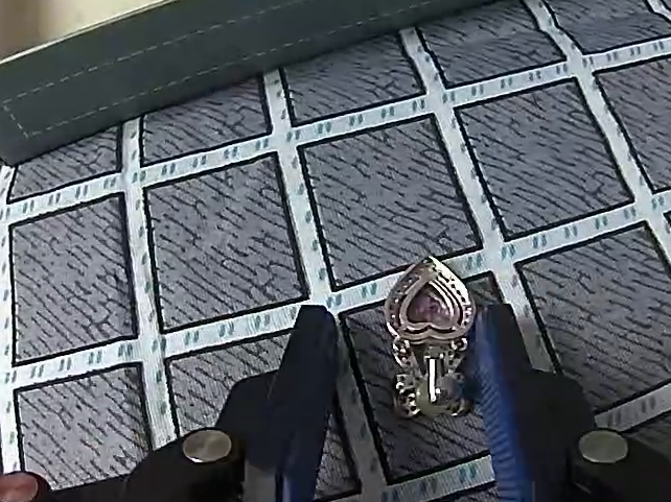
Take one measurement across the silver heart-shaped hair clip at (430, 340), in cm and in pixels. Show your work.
Real span ≈ 3.2 cm
Edges: (426, 257), (435, 415)
Apparent span = √((435 − 426)² + (415 − 257)²) = 158 px
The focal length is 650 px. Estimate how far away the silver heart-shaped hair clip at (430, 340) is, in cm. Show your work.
Distance = focal length × real span ÷ apparent span = 650 × 3.2 ÷ 158 = 13.2 cm
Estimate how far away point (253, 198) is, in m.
0.145
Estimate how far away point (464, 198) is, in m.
0.146
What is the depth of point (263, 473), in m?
0.075
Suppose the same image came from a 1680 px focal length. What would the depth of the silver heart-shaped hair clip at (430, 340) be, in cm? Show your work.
Distance = focal length × real span ÷ apparent span = 1680 × 3.2 ÷ 158 = 34.0 cm
